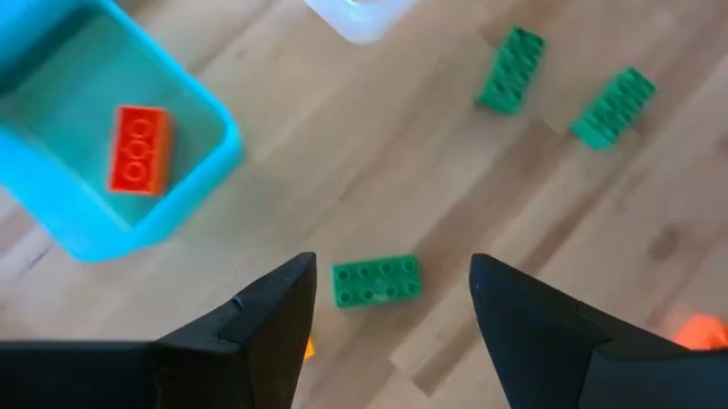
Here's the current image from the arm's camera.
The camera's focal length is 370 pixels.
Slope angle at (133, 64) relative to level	1 deg
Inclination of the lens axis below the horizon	84 deg
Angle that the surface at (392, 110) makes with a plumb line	90 deg
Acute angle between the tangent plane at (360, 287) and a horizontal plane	2 deg
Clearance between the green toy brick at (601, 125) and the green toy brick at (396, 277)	0.168 m
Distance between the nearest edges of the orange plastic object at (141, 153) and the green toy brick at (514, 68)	0.238 m
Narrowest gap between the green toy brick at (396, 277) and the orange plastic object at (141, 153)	0.138 m
